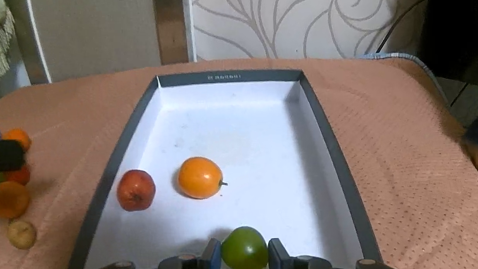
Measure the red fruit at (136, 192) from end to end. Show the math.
Actual size ≈ 3.1 cm
Edges: (136, 169), (136, 211)
Size in pixels = 211 - 169 = 42 px
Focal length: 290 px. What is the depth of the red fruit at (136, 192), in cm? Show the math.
Distance from the camera = focal length · actual size / size in pixels = 290 · 3.1 / 42 = 21.4 cm
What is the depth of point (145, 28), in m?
0.464
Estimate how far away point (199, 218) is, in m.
0.212
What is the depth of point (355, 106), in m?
0.339
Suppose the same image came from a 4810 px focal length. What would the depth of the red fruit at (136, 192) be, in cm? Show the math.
Distance from the camera = focal length · actual size / size in pixels = 4810 · 3.1 / 42 = 355.0 cm
